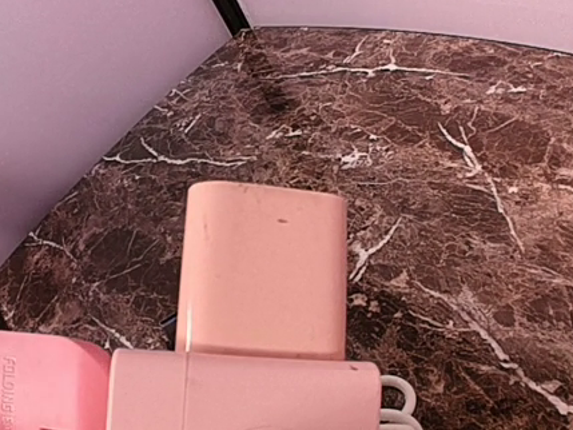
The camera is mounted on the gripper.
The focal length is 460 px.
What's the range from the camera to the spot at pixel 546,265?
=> approx. 29.9 cm
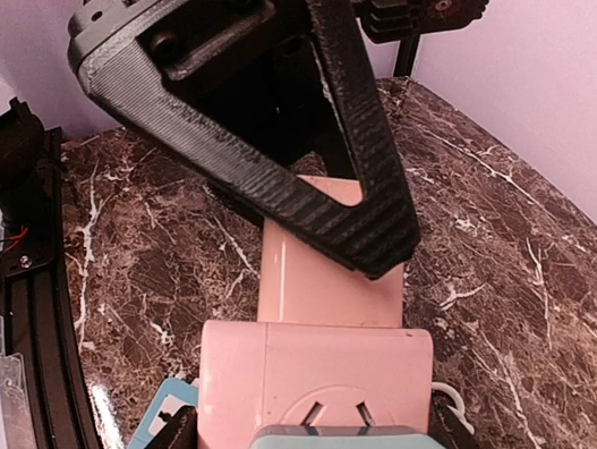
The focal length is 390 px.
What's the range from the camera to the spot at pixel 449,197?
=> approx. 50.0 cm
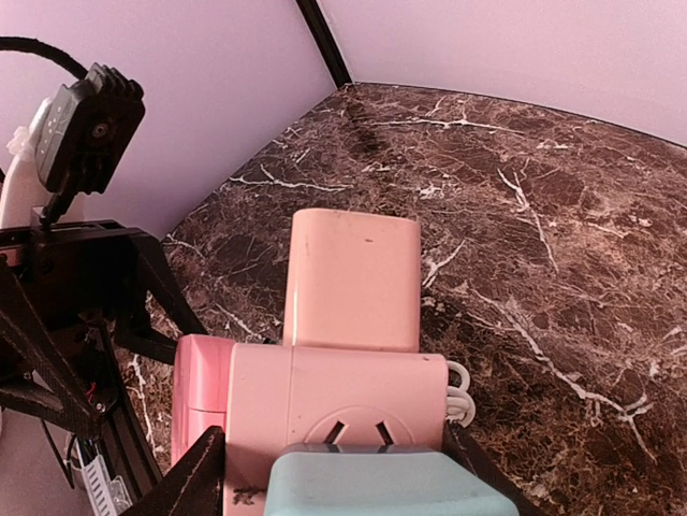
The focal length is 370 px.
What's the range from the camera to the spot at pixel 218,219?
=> approx. 59.9 cm
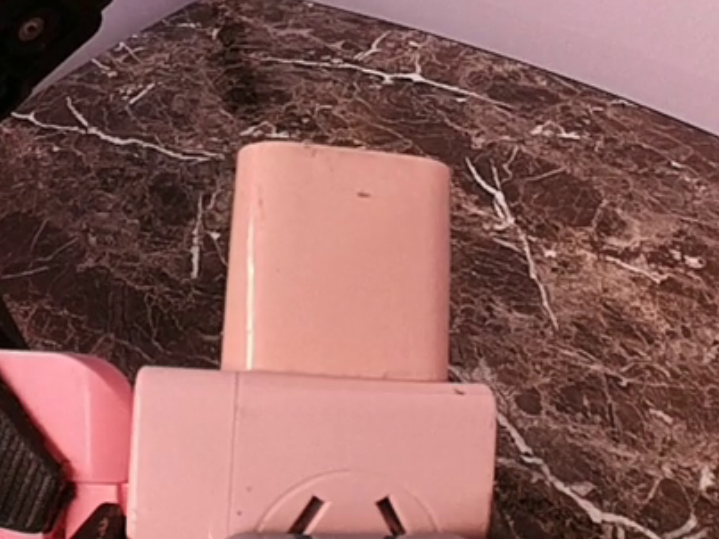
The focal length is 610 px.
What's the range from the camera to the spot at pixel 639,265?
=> approx. 39.6 cm
